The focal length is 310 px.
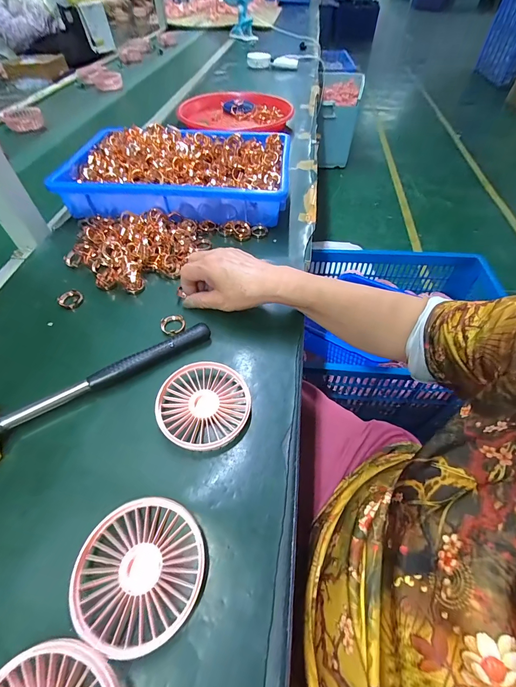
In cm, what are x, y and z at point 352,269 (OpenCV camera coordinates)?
(32.1, -25.1, 103.5)

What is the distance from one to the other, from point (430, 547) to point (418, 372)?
20.8cm

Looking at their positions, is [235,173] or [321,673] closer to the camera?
[321,673]

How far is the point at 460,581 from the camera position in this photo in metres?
0.180

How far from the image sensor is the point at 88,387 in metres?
0.306

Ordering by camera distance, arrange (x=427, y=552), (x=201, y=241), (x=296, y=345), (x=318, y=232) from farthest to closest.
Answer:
1. (x=318, y=232)
2. (x=201, y=241)
3. (x=296, y=345)
4. (x=427, y=552)

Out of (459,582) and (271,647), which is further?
(271,647)

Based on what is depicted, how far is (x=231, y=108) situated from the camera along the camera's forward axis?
30.34 inches

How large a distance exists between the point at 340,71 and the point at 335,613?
110.53 inches

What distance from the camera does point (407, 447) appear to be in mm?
444

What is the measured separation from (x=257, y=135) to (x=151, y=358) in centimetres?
48.1

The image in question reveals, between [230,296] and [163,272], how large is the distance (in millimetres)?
131

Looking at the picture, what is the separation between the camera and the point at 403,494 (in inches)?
9.58

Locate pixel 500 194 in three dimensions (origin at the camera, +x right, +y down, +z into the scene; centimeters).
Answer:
(153.2, -94.4, 193.6)

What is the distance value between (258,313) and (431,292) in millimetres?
945

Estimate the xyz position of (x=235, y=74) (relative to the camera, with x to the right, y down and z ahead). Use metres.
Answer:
(-0.081, -0.953, 1.081)

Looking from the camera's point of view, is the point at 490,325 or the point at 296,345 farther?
the point at 296,345

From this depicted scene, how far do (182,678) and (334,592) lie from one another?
0.133 m

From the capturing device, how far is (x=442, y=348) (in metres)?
0.313

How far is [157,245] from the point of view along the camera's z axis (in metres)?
0.428

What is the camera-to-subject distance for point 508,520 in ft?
0.593

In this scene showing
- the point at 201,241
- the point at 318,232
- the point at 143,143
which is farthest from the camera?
the point at 318,232

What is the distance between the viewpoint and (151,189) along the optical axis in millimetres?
447
